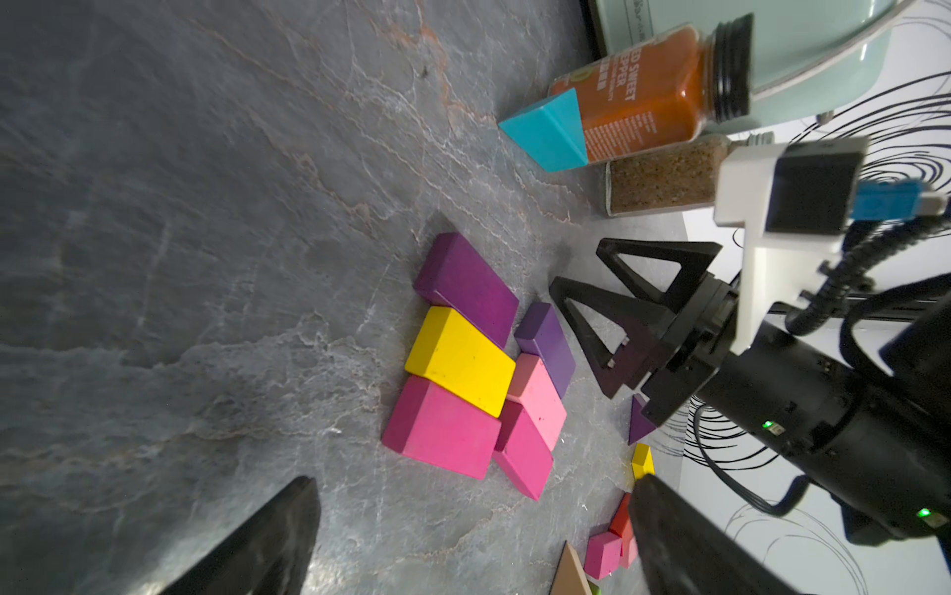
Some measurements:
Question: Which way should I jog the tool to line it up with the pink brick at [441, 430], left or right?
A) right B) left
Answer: B) left

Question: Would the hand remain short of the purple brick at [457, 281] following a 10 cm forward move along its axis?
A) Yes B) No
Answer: B) No

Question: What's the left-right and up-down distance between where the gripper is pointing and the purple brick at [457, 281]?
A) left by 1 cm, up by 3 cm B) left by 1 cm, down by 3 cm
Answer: A) left by 1 cm, up by 3 cm

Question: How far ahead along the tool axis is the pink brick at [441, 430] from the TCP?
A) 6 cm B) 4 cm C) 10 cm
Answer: B) 4 cm

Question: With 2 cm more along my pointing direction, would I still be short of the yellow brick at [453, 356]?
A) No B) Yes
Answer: B) Yes

